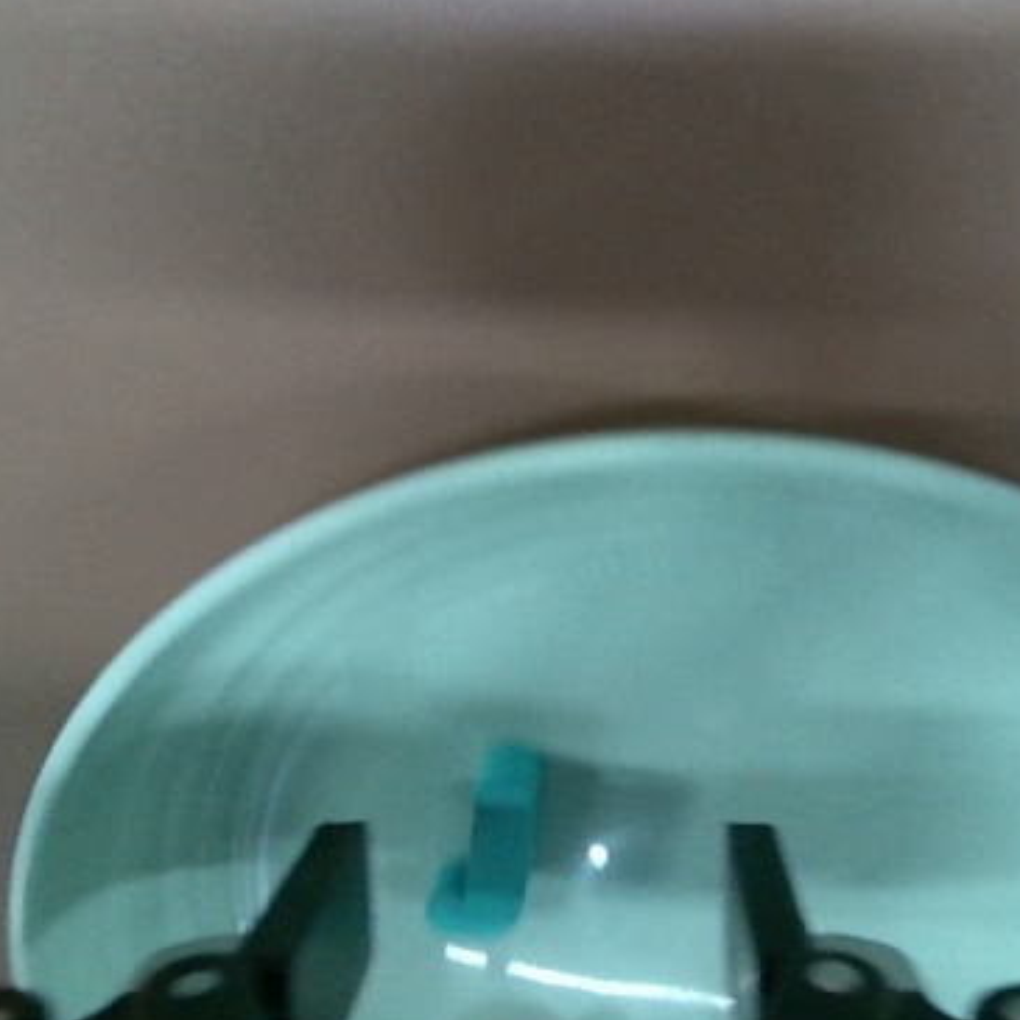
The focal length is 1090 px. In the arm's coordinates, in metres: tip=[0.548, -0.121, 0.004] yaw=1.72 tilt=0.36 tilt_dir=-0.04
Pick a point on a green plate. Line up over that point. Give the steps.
Green plate: pixel (971, 683)
Where the gripper would land: (544, 877)
Offset right in the picture ≈ 0.061 m
Offset up in the picture ≈ 0.033 m
Picture right, in the arm's axes = (cos(yaw), sin(yaw)) = (cos(1.72), sin(1.72)) = (-0.149, 0.989)
Picture up, in the arm's axes = (-sin(yaw), cos(yaw)) = (-0.989, -0.149)
Move = offset right × picture right + offset up × picture up = 0.061 × (-0.149, 0.989) + 0.033 × (-0.989, -0.149) = (-0.042, 0.055) m
New position = tip + move = (0.548, -0.121) + (-0.042, 0.055) = (0.506, -0.066) m
Length of the move = √((-0.042)² + 0.055²) = 0.069 m
Already lined up (within 0.02 m)? 0.069 ≥ 0.02, so no
